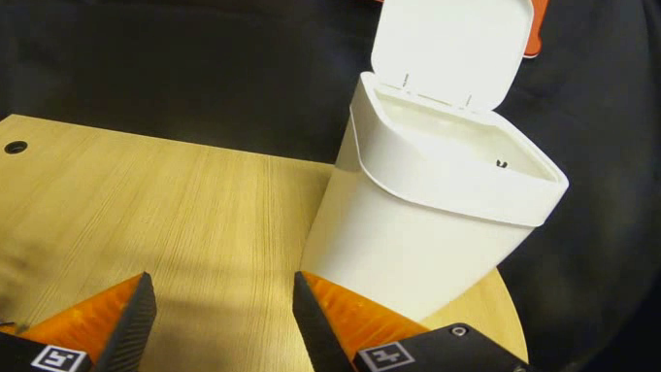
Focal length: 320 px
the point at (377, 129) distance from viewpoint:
0.22 metres
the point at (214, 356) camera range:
0.28 metres
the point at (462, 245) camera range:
0.24 metres
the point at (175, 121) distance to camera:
0.54 metres
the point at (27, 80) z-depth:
0.38 metres
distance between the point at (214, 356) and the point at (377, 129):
0.30 metres
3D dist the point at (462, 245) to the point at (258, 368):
0.24 metres
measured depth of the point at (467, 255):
0.25 metres
